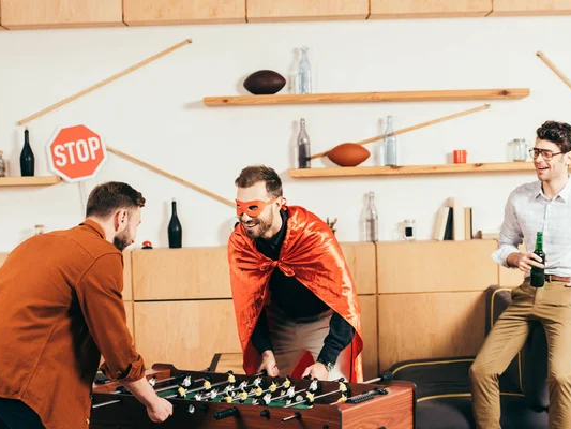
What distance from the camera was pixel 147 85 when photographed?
5045mm

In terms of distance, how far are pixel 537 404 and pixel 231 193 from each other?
7.58 feet

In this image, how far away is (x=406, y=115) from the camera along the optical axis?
199 inches

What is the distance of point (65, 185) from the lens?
16.6 feet

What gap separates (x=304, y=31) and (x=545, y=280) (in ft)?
7.62

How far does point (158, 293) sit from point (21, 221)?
3.58ft

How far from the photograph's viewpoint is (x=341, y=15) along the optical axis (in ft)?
16.0

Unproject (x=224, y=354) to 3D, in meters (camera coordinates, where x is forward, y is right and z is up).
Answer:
(4.66, -0.37, -0.84)

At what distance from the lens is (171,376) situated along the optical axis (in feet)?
9.66

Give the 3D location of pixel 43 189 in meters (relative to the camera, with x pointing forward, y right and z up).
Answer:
(5.07, -1.58, 0.16)

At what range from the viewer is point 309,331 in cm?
350

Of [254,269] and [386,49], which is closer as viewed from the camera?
[254,269]

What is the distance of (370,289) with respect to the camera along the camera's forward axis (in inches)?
186

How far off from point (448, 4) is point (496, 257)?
73.5 inches

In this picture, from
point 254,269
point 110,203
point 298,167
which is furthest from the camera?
point 298,167

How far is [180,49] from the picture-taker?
502 cm

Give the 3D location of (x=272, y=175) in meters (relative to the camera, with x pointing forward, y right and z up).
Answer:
(3.14, -0.05, 0.16)

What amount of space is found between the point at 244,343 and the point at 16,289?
1.27 metres

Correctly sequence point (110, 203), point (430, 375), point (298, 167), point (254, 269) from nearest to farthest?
point (110, 203) → point (254, 269) → point (430, 375) → point (298, 167)

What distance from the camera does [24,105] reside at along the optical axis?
506cm

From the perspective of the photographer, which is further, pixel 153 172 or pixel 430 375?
pixel 153 172

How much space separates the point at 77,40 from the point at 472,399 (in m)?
3.32
